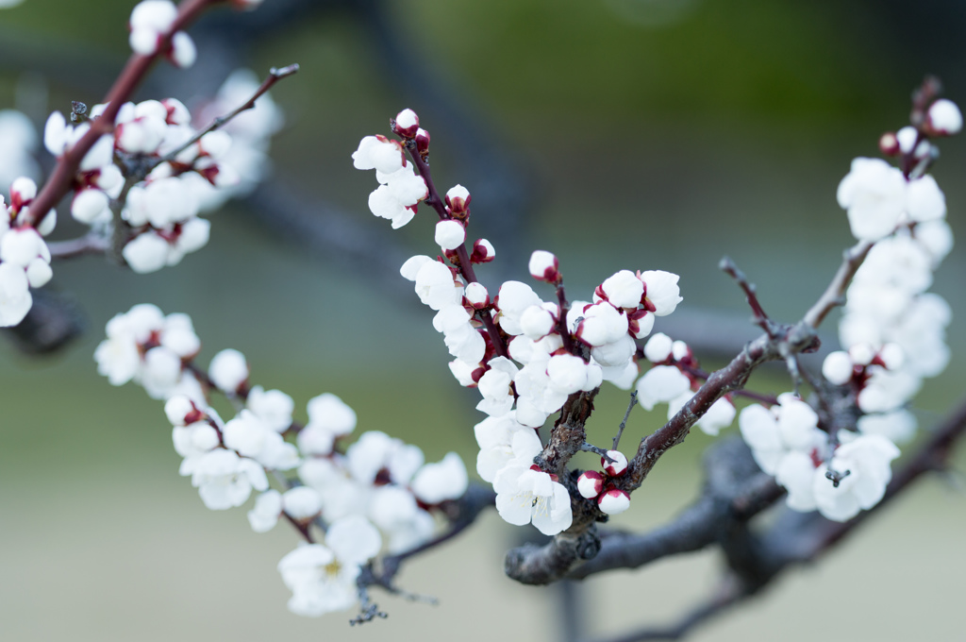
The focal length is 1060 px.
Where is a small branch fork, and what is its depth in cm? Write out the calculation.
Location: (669, 434)
Edge pixels: (507, 573), (869, 245)
Apparent size = √((869 - 507)² + (573 - 245)²) = 488 px
Real size ≈ 12.6 cm
Depth = focal length × real size / apparent size = 1060 × 12.6 / 488 = 27.4 cm
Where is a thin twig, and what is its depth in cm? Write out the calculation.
Location: (459, 251)
Edge pixels: (409, 139), (505, 356)
Apparent size = √((505 - 409)² + (356 - 139)²) = 237 px
Real size ≈ 6.0 cm
Depth = focal length × real size / apparent size = 1060 × 6.0 / 237 = 26.8 cm
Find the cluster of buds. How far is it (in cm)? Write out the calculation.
Location: (515, 332)
Edge pixels: (396, 118), (616, 510)
Apparent size = √((616 - 396)² + (510 - 118)²) = 450 px
Real size ≈ 11.0 cm
Depth = focal length × real size / apparent size = 1060 × 11.0 / 450 = 25.9 cm
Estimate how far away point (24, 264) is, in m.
0.282
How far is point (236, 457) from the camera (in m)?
0.314
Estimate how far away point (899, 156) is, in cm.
33.7
